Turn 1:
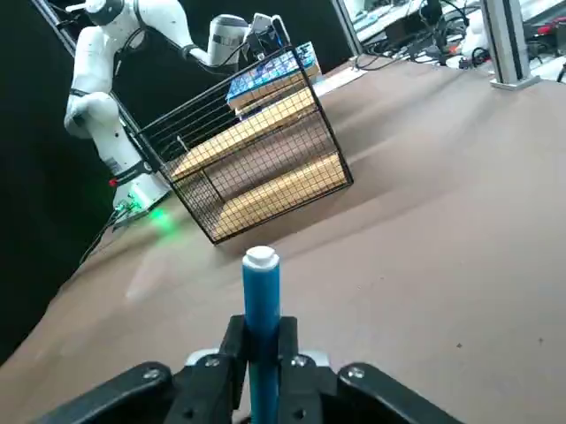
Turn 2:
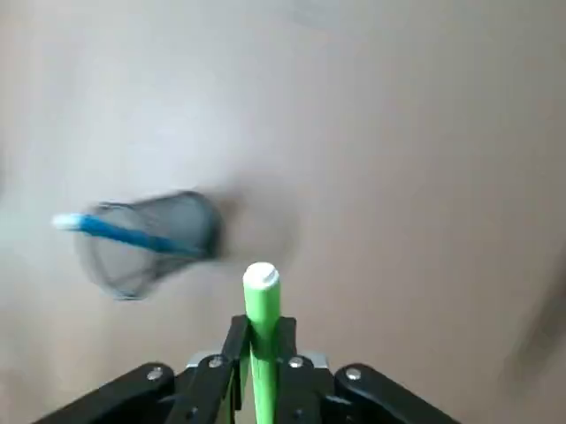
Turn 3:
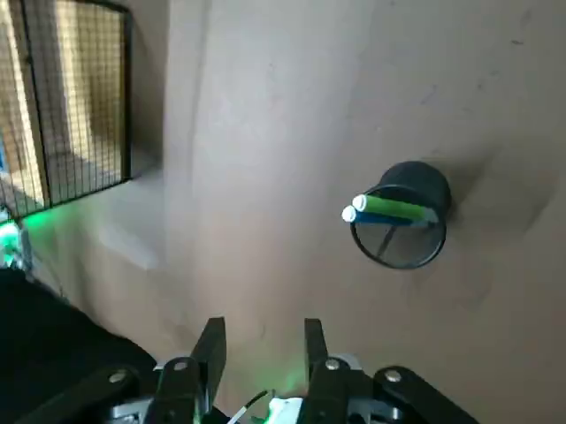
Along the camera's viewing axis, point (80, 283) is 93.5 cm out.
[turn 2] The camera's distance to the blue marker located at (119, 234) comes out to 29.5 cm.
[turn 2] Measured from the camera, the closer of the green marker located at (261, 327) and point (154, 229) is the green marker located at (261, 327).
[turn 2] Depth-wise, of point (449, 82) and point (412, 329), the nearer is point (449, 82).
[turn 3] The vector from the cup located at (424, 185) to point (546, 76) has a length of 14.0 cm.
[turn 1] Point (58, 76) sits 128.0 cm from the camera.
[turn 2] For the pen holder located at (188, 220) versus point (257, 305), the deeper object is the pen holder located at (188, 220).
